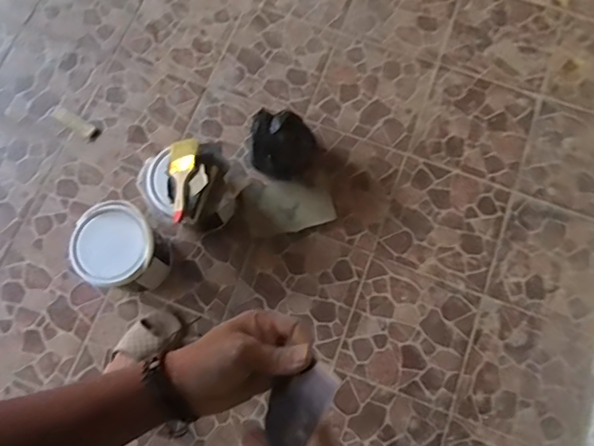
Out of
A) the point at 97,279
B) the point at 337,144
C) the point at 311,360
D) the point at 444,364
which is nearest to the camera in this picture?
the point at 311,360

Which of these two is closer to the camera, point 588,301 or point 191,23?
point 588,301

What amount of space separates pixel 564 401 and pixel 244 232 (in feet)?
2.928

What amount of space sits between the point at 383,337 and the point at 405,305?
0.327 feet

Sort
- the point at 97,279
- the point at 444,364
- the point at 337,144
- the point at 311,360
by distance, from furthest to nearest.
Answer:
1. the point at 337,144
2. the point at 444,364
3. the point at 97,279
4. the point at 311,360

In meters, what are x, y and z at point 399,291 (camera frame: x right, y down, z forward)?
(0.262, 0.176, 1.225)

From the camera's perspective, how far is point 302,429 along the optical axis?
13.88 inches

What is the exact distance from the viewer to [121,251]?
1.049 metres

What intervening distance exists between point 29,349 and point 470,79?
1387 millimetres

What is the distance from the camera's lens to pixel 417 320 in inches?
47.47

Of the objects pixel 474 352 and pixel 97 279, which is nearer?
pixel 97 279

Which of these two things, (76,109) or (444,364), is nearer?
(444,364)

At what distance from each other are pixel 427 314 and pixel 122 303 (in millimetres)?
784

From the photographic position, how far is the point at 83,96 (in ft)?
4.557

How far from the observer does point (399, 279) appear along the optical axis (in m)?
1.231

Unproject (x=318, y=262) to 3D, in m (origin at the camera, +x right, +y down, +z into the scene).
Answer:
(0.055, 0.102, 1.248)

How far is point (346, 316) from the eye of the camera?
1210mm

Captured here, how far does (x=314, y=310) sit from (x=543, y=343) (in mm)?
575

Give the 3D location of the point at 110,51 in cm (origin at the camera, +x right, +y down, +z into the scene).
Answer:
(-55.9, -51.3, 142.8)

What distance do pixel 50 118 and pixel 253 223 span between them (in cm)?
66.7

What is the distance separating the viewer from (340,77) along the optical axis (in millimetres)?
1391

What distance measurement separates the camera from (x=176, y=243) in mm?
1251

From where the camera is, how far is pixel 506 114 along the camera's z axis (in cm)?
134.5
